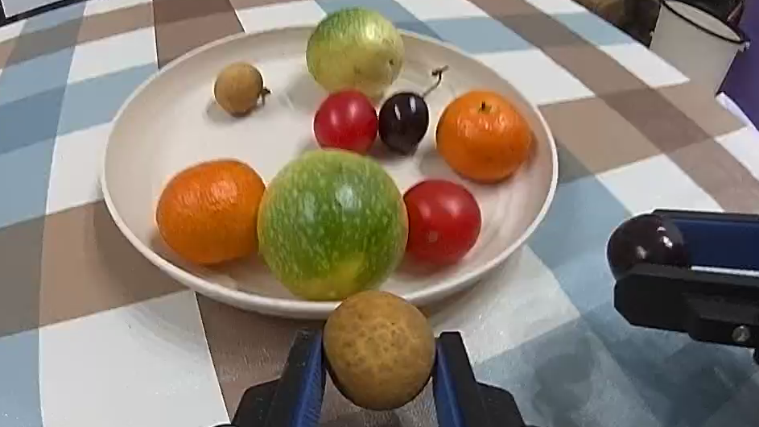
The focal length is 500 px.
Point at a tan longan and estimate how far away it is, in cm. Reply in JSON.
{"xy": [378, 350], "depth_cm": 11.4}
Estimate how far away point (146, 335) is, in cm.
19.6
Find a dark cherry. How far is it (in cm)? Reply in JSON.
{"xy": [648, 241], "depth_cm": 13.2}
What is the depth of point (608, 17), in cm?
161.1
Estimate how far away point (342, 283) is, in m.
0.176
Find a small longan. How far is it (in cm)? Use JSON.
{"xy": [237, 88], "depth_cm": 28.8}
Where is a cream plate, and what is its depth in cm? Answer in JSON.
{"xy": [135, 195], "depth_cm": 22.8}
